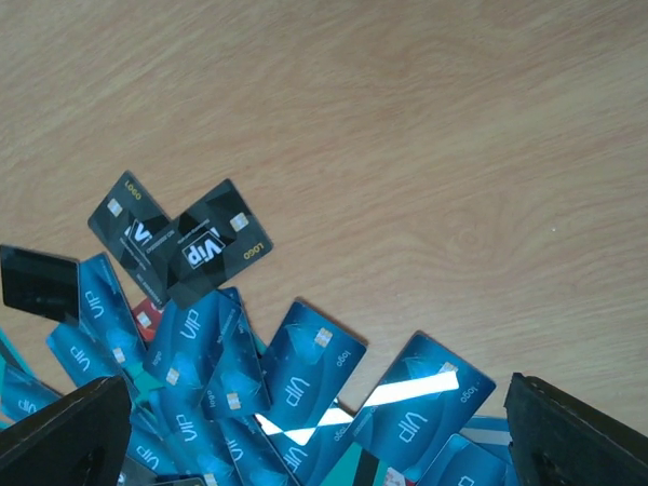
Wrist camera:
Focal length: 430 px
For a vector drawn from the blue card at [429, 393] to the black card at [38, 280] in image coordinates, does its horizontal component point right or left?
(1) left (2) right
1
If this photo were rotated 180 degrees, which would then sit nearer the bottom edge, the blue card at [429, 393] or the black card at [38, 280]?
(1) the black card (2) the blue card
1
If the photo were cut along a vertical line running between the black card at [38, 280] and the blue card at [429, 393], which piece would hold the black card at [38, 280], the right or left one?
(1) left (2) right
1
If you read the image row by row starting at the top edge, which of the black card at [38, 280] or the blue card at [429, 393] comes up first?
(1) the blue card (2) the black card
2
